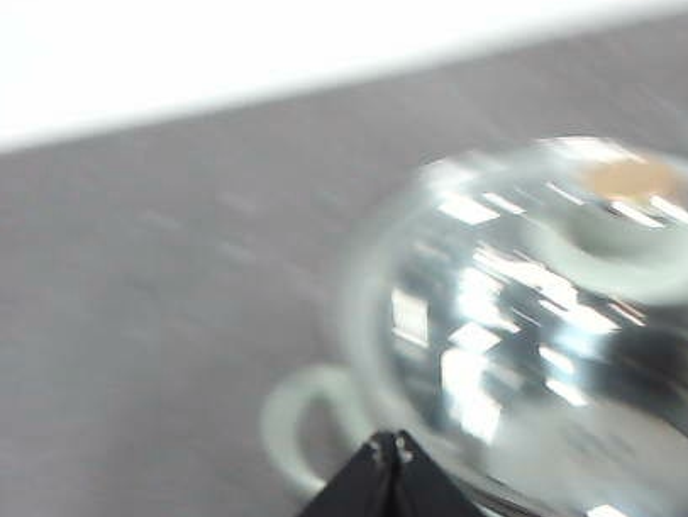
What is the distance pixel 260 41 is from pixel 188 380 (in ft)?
1.45

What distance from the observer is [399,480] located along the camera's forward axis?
0.354ft

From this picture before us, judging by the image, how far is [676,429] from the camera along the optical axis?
409 mm

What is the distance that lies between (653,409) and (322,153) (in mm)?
391

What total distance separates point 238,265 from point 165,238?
0.248 feet

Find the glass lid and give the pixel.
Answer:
[632,370]

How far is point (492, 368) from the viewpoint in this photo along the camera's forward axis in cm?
42.5

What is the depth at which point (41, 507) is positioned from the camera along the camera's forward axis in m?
0.43

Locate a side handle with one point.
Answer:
(302, 428)

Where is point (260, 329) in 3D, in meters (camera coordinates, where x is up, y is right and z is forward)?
(-0.049, -0.057, 0.527)

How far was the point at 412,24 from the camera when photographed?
0.86 metres

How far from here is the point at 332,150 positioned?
710 mm

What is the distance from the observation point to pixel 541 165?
0.40 metres

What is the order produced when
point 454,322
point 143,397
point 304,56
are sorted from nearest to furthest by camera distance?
point 454,322
point 143,397
point 304,56

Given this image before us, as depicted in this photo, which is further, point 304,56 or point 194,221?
point 304,56

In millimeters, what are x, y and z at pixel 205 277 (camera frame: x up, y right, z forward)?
(-14, -103, 581)

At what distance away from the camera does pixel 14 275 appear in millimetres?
606

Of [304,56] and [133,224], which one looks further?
[304,56]

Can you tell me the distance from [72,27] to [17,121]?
0.11m
